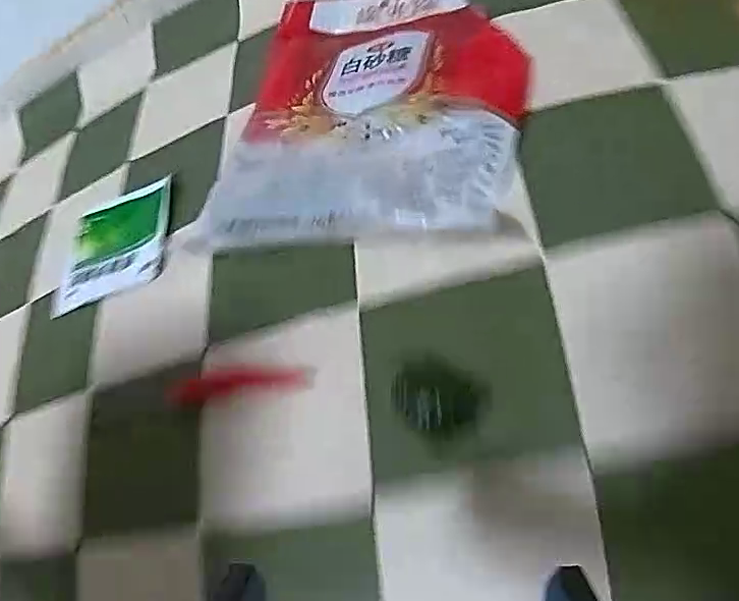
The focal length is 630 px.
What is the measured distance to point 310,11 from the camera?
0.357 meters

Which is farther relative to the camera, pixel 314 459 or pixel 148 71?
pixel 148 71

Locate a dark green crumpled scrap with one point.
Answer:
(433, 395)

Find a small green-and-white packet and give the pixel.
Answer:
(118, 241)

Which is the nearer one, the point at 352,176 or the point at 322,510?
the point at 322,510

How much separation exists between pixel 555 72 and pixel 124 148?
0.858 feet

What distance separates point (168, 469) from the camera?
246 millimetres

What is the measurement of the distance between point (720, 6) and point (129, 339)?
0.330m

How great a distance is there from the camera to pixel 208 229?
301mm

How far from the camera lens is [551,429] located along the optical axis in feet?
0.630

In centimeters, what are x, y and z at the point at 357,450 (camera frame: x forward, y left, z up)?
(21.6, 0.4, -5.2)

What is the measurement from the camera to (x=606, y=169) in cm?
22.9

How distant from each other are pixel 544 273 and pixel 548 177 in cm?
4.4

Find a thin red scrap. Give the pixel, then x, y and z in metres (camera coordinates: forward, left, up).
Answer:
[234, 382], at (0.251, 0.055, -0.032)

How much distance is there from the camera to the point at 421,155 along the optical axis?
266 millimetres

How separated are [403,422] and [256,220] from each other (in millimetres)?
128

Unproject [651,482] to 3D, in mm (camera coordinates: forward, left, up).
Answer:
(171, -86, -53)

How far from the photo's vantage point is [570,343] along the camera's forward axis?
0.665 ft

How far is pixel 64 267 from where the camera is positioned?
345 millimetres

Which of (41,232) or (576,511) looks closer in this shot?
(576,511)

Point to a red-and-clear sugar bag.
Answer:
(389, 114)
